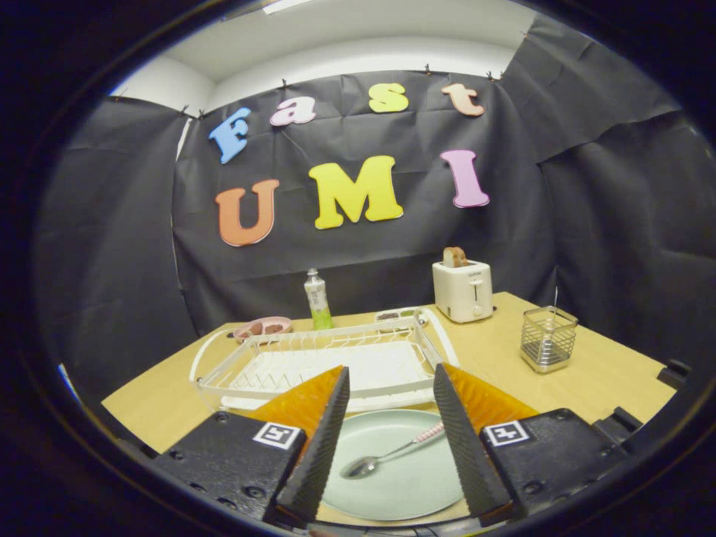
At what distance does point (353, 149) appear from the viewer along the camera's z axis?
87.2 cm

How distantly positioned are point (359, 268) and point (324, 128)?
71.6cm

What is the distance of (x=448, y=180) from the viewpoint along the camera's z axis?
2.804ft

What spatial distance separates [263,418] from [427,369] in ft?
1.289

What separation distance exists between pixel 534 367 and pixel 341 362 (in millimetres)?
387

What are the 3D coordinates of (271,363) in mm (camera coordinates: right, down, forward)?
(-212, 249, 496)

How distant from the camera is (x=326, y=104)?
2.785 feet

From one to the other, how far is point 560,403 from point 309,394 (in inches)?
12.77

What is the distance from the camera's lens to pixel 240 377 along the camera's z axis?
41.9 cm

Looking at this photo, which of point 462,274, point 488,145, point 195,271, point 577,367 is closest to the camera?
point 577,367

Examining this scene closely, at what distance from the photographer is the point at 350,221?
2.968 ft

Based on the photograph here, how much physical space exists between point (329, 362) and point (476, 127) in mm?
1177

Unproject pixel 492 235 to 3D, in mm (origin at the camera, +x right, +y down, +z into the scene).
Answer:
(541, -160, 859)

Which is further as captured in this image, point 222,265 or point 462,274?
point 222,265

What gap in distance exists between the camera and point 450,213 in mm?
867

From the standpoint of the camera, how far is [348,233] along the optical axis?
91.0 cm

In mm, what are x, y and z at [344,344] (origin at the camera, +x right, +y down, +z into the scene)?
(-37, 217, 579)

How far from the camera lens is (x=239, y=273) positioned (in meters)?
0.946

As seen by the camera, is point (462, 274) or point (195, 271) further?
point (195, 271)

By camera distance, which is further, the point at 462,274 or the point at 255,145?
the point at 255,145

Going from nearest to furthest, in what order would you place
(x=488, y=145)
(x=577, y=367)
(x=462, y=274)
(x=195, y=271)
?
(x=577, y=367)
(x=462, y=274)
(x=488, y=145)
(x=195, y=271)

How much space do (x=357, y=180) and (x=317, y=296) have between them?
0.540 m

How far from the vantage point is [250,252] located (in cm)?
93.5
